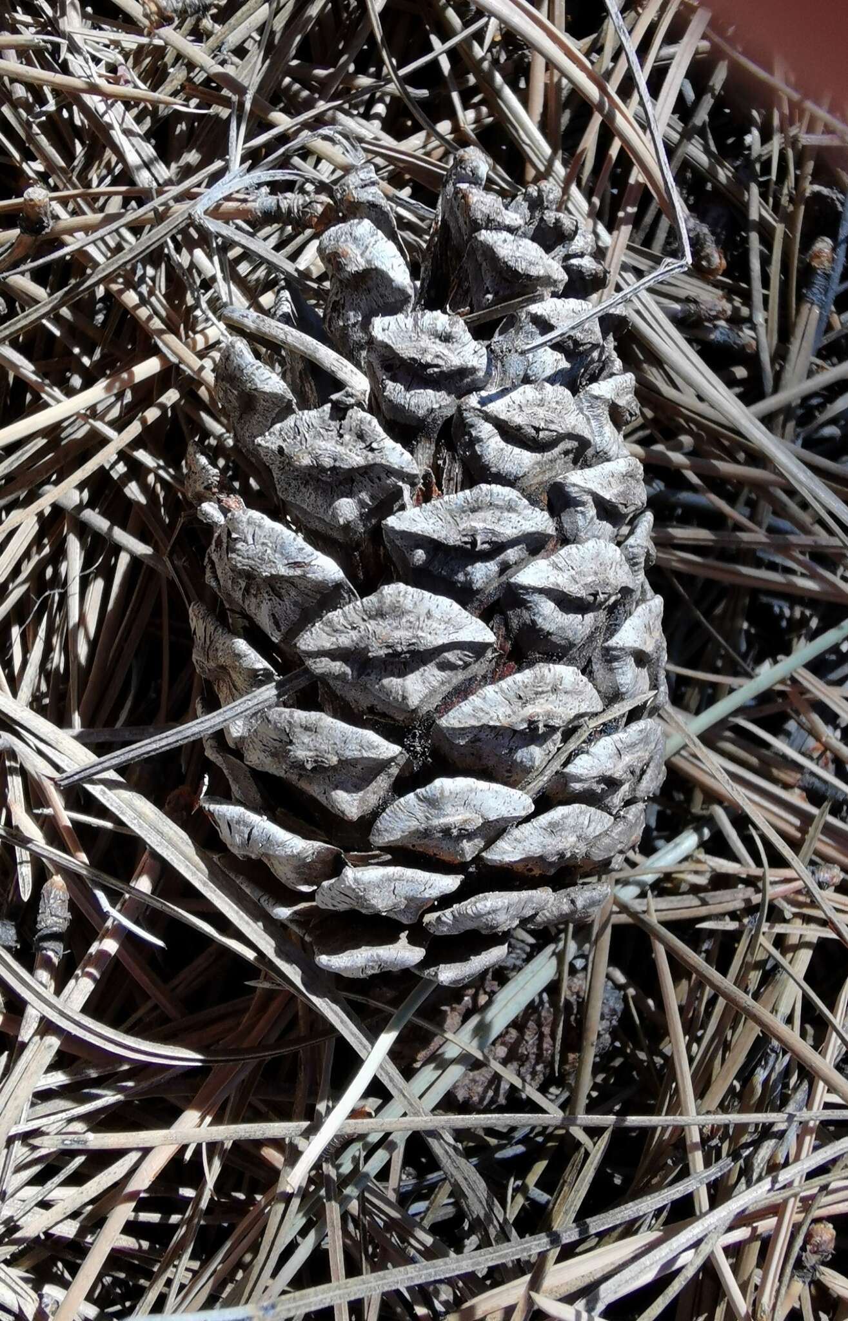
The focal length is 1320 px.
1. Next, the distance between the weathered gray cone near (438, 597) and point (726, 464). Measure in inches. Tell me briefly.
About 2.6 in, straight-line.
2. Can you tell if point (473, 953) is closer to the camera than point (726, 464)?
yes
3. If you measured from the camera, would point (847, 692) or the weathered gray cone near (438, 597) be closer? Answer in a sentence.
It's the weathered gray cone near (438, 597).
